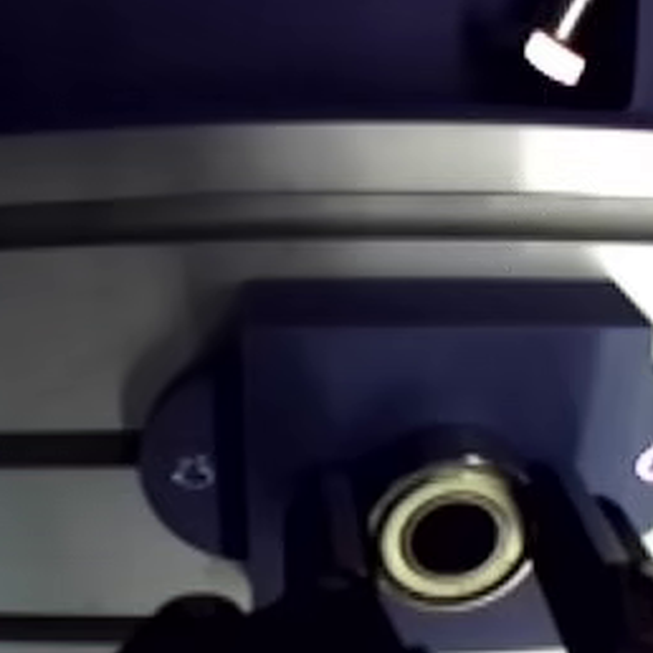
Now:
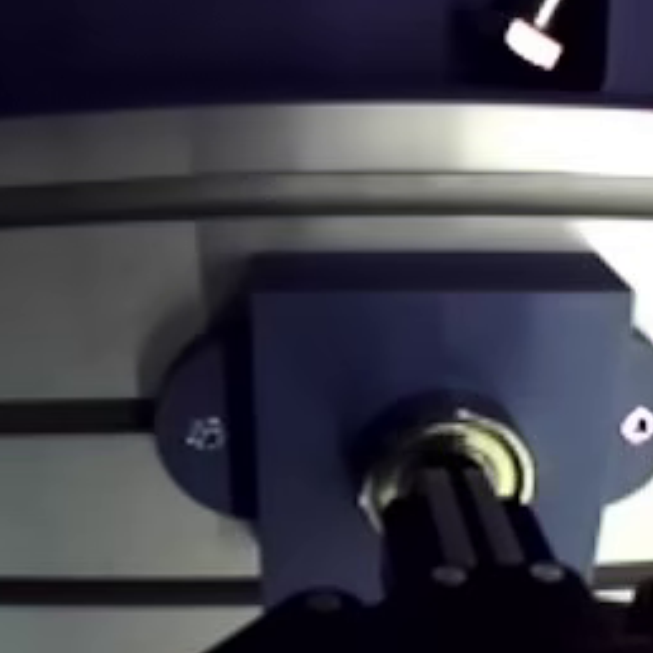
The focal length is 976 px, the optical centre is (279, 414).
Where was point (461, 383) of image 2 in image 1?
[469, 421]
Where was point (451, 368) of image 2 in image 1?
[459, 405]
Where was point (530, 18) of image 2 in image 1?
[551, 30]
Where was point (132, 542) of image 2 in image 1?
[119, 579]
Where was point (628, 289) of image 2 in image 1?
[650, 324]
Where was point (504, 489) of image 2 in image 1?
[512, 533]
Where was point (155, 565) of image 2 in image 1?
[143, 603]
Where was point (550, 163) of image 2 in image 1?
[567, 184]
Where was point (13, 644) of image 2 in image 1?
out of view
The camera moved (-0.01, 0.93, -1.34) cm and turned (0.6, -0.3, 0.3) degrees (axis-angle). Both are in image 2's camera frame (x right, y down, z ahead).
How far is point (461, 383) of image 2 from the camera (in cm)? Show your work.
Match in image 1: (469, 421)
Lens distortion: small
With the camera's turn undone = (469, 421) rotated by (-0.6, 0.3, -0.3) degrees = (474, 430)
Shift in y = 430 − 383 = 47 px
Pixels from centre = 430 − 414 = 16 px
Depth = (focal length × move down − pixels from centre × move ahead) / shift = (976 × 0.93 − 16 × (-1.34)) / 47 = (907.68 − (-21.44)) / 47 = 929.12 / 47 = 19.8 cm
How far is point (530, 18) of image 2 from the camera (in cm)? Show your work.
Match in image 1: (551, 30)
Lens distortion: too large to triangulate
Estimated depth ≈ 16.2 cm
